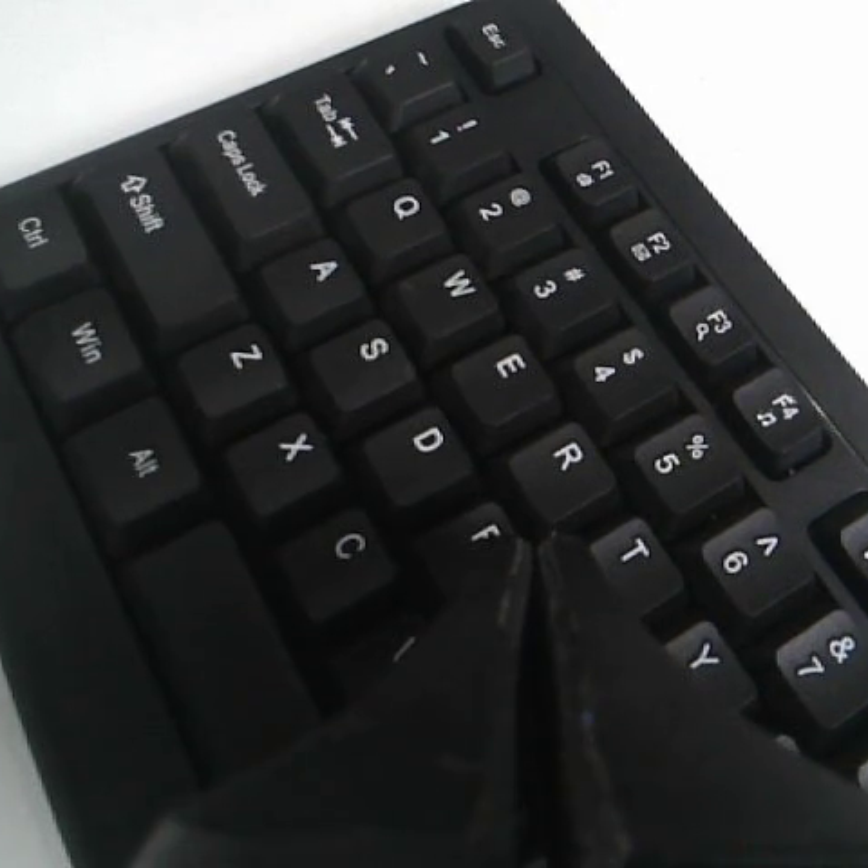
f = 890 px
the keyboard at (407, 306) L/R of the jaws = left
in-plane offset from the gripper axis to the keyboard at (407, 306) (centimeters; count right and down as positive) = (-2.1, -3.4)
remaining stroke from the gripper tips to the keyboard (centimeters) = 5.1
